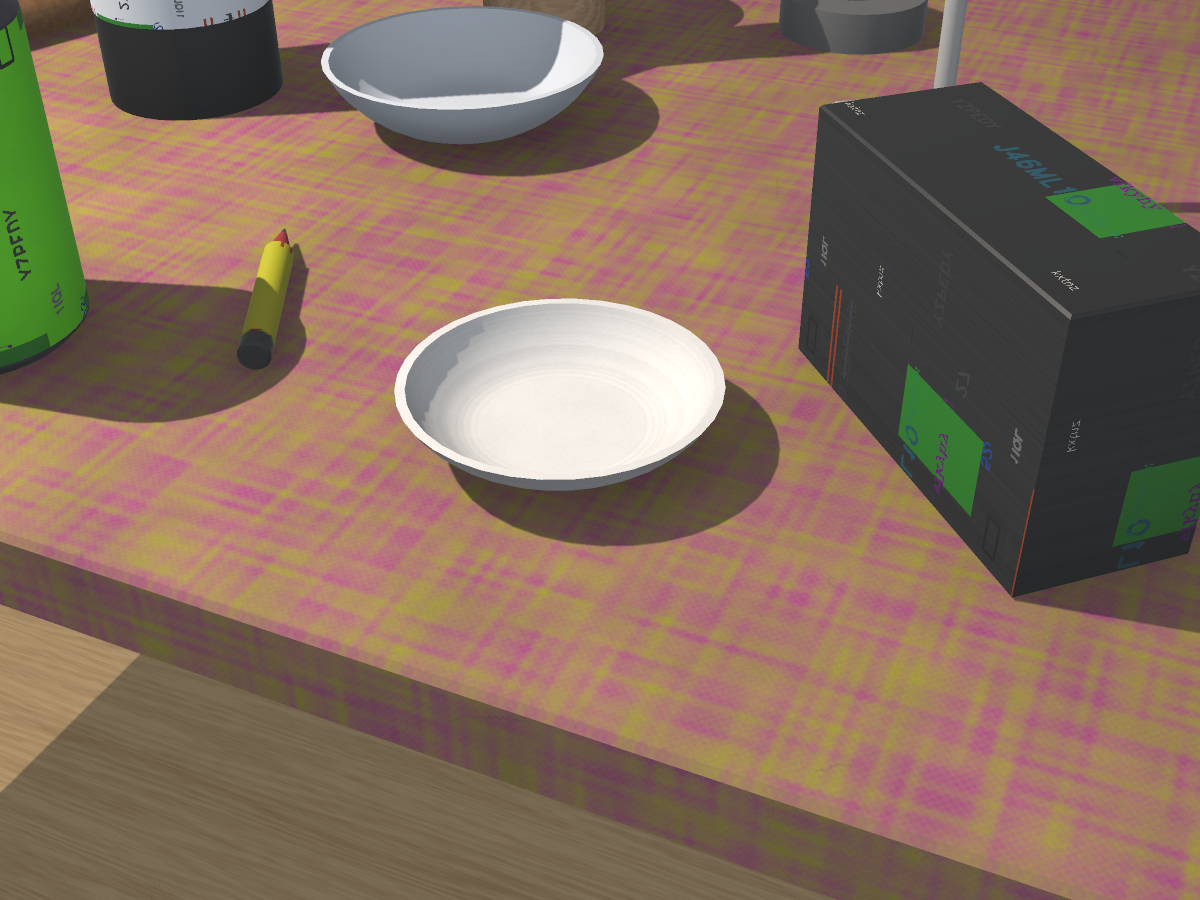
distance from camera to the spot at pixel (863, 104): 43.1 centimetres.
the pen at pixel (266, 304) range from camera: 48.5 centimetres.
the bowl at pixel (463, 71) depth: 66.1 centimetres.
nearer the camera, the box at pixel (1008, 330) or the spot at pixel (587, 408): The box at pixel (1008, 330).
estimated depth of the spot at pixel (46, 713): 132.5 centimetres.
